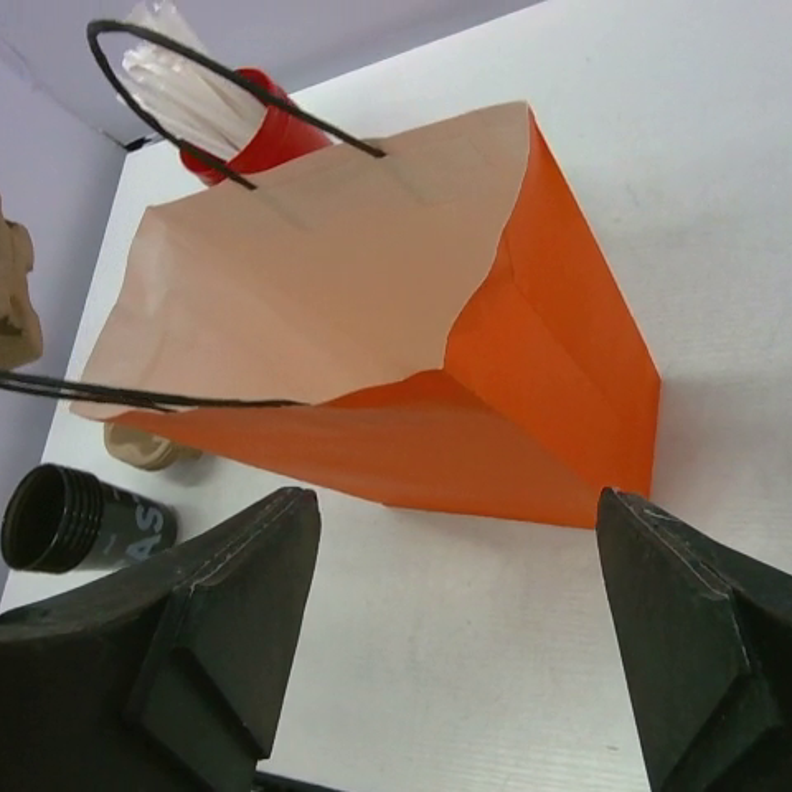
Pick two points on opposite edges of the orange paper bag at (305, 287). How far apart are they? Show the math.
Real size ≈ 26.7 cm
Opposite edges: (127, 267), (633, 324)
Size in pixels = √((633 - 127)² + (324 - 267)²) = 509 px
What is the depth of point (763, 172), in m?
0.467
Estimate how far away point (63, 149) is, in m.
0.861
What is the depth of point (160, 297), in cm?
30.8
